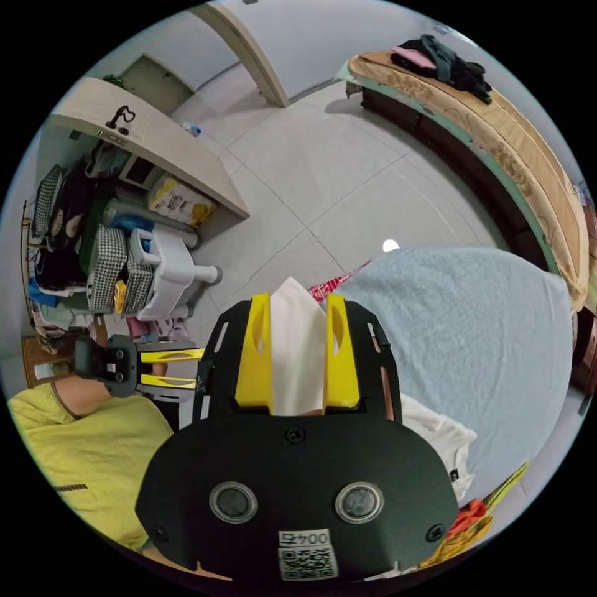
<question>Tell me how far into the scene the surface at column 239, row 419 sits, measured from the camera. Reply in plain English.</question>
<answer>The camera is 4.8 centimeters from the surface at column 239, row 419.</answer>
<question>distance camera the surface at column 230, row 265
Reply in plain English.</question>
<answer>Roughly 129.4 centimeters from the viewpoint.</answer>
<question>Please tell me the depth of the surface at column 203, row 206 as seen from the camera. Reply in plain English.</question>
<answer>I'd say 122.2 centimeters.</answer>
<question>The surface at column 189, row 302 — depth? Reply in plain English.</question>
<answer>About 145.2 centimeters from the camera.</answer>
